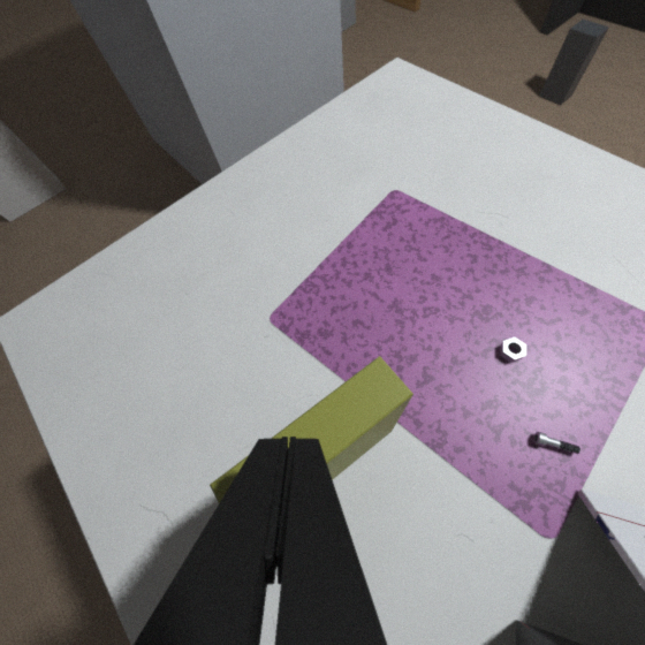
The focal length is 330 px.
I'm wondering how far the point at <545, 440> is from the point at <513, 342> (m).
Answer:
about 0.075 m
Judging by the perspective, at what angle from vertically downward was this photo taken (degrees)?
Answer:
about 26 deg
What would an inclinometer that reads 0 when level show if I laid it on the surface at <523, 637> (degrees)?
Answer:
about 90 deg
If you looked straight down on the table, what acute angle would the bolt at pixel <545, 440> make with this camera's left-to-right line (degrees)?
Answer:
about 19 deg
